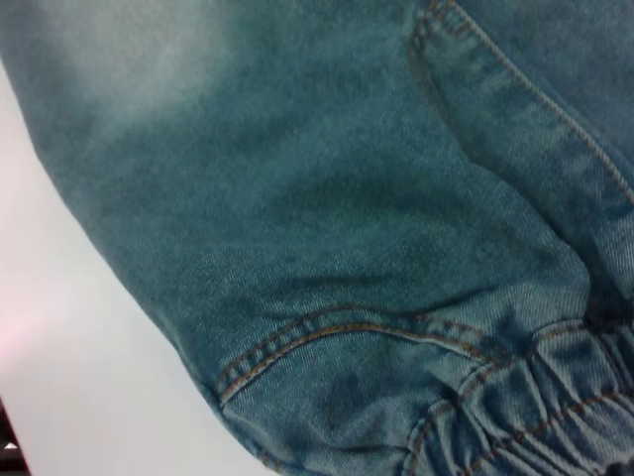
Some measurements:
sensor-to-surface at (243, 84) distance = 10.7 inches
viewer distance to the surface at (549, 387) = 7.8 inches
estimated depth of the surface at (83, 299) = 11.2 inches
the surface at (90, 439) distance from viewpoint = 10.3 inches
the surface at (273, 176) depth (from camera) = 9.8 inches
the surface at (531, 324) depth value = 8.1 inches
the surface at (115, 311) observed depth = 10.9 inches
